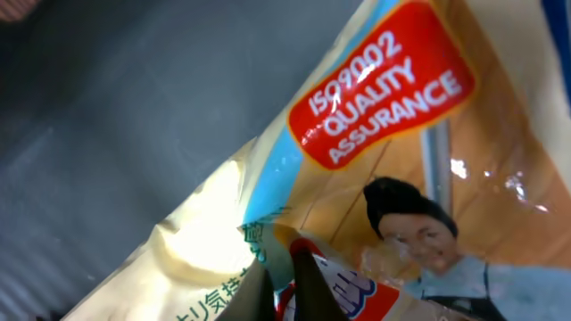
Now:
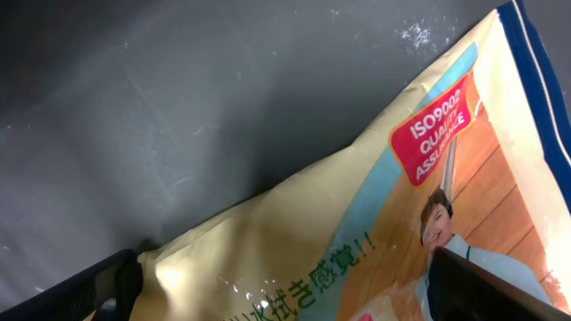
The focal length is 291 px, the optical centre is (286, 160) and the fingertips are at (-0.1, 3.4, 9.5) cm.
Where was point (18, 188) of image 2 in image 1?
[61, 185]
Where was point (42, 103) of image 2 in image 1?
[74, 105]
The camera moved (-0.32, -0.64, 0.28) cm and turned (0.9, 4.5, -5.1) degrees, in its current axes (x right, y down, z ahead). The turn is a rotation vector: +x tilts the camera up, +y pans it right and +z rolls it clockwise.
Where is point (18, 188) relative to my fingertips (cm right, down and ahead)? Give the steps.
In image 1: (61, 185)
Lens distortion: small
Corrected for the turn = (61, 185) rotated by (-0.9, -4.5, 5.1) degrees = (20, 169)
Parallax in y = 169 - 188 = -19 px
Pixels from centre = 169 - 160 = 9 px
Depth = (focal length · move down - pixels from centre · move ahead) / parallax = (291 · (-0.64) - 9 · 0.28) / (-19) = (-186.24 - 2.52) / (-19) = -188.76 / (-19) = 9.9 cm
Right of the camera = (x - centre x) · depth / focal length = (18 - 286) · 9.9 / 291 = -9.1 cm
Down from the camera = (y - centre y) · depth / focal length = (188 - 160) · 9.9 / 291 = 1.0 cm
Offset = (right, down, depth) - fingertips = (-9.1, 1.0, 9.9) - (-0.1, 3.4, 9.5) = (-9.0, -2.4, 0.4) cm
Between the fingers? no
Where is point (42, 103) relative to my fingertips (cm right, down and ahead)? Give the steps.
In image 1: (74, 105)
Lens distortion: small
Corrected for the turn = (74, 105) rotated by (-0.9, -4.5, 5.1) degrees = (44, 86)
Parallax in y = 86 - 103 = -17 px
Pixels from centre = 86 - 160 = -74 px
Depth = (focal length · move down - pixels from centre · move ahead) / parallax = (291 · (-0.64) - (-74) · 0.28) / (-17) = (-186.24 - (-20.72)) / (-17) = -165.52 / (-17) = 9.7 cm
Right of the camera ≈ -8.3 cm
Down from the camera ≈ -1.9 cm
Offset = (right, down, depth) - fingertips = (-8.3, -1.9, 9.7) - (-0.1, 3.4, 9.5) = (-8.2, -5.3, 0.2) cm
Between the fingers? no
